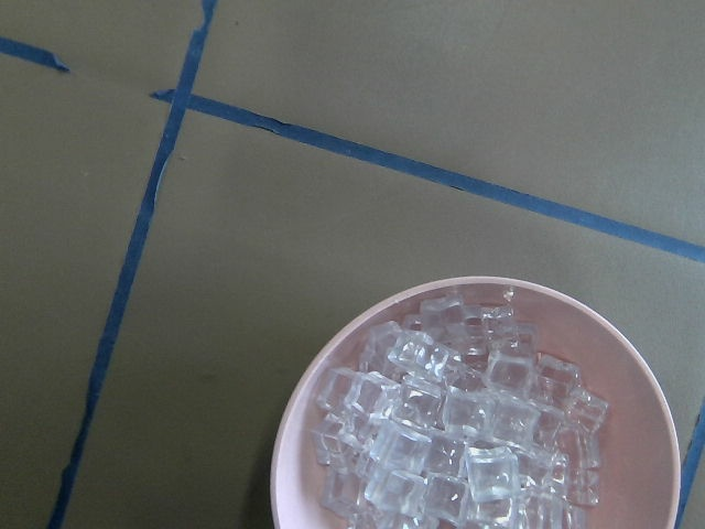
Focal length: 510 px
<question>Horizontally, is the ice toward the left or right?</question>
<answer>right</answer>
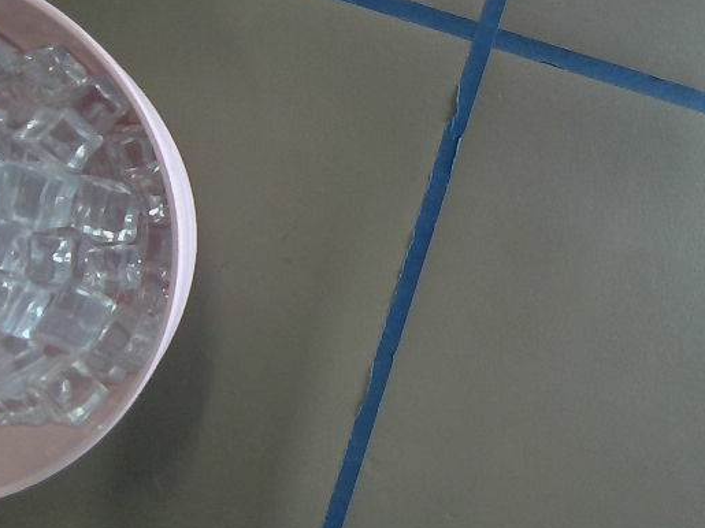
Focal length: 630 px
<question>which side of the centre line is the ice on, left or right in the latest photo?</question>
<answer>left</answer>
